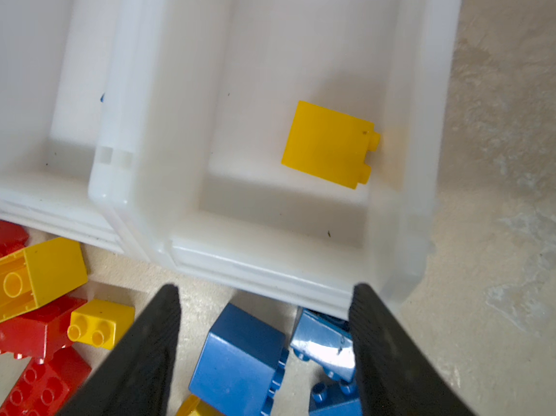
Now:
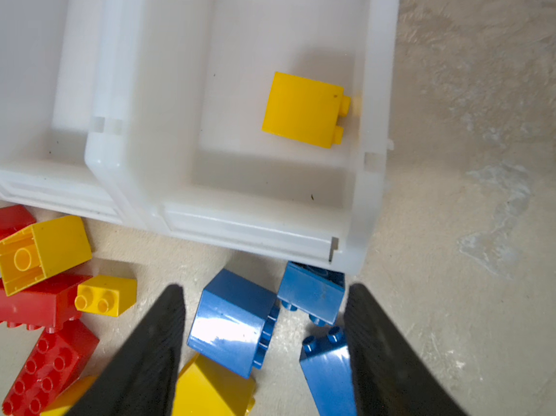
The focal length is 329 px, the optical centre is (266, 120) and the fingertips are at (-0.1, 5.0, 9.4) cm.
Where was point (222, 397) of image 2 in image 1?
out of view
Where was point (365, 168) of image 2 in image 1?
[409, 231]
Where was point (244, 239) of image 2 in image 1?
[257, 281]
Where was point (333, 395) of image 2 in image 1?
out of view
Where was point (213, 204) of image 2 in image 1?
[224, 242]
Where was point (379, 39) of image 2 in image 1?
[430, 79]
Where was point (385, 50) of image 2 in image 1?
[437, 92]
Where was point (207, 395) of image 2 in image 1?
out of view
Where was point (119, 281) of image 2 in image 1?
[115, 309]
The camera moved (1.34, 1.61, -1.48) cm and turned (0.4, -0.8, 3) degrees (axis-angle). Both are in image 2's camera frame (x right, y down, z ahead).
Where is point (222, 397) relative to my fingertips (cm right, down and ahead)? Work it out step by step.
In image 1: out of view, so can't triangulate
Depth ≈ 18.2 cm
Right of the camera ≈ -2.4 cm
Down from the camera ≈ 14.4 cm
From the fingertips = (right, down, depth) − fingertips = (-2.4, 14.4, 18.2) − (-0.1, 5.0, 9.4) = (-2.3, 9.4, 8.8) cm
Between the fingers? no
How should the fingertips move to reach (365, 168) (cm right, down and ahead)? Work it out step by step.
In image 1: (409, 231)
Lens distortion: small
Corrected for the turn = (409, 231) rotated by (-0.4, 0.8, -3) degrees = (421, 226)
Disparity in y = 226 − 168 = 58 px
Pixels from centre = 226 − 120 = 106 px
Depth = (focal length × move down − pixels from centre × move ahead) / disparity = (329 × 1.61 − 106 × (-1.48)) / 58 = (529.69 − (-156.88)) / 58 = 686.57 / 58 = 11.8 cm
Right of the camera = (x − centre x) × depth / focal length = (365 − 266) × 11.8 / 329 = 3.6 cm
Down from the camera = (y − centre y) × depth / focal length = (168 − 120) × 11.8 / 329 = 1.7 cm
From the fingertips = (right, down, depth) − fingertips = (3.6, 1.7, 11.8) − (-0.1, 5.0, 9.4) = (3.7, -3.3, 2.4) cm
Between the fingers? no
